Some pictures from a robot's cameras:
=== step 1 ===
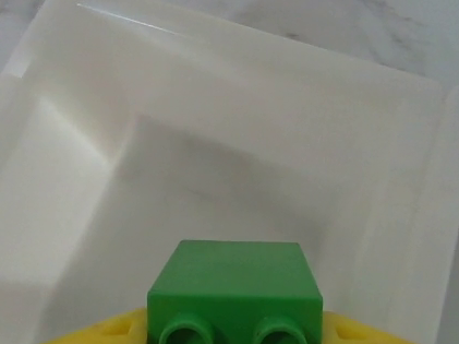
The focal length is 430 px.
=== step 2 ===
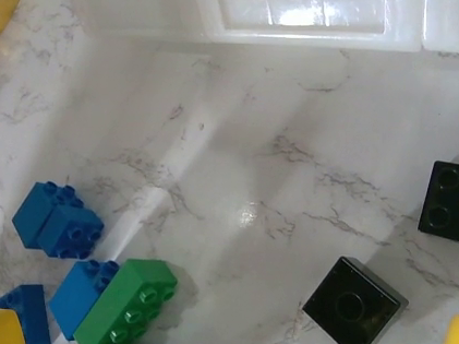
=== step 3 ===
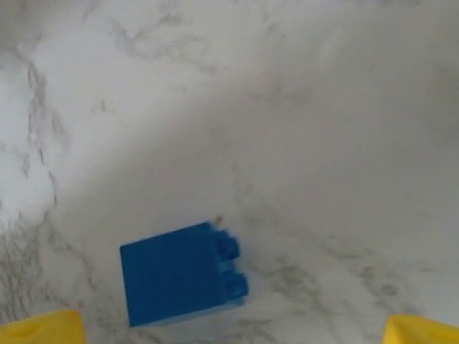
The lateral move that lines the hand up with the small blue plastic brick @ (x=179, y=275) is 2 cm left.
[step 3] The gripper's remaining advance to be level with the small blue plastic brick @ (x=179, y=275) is 6 cm.
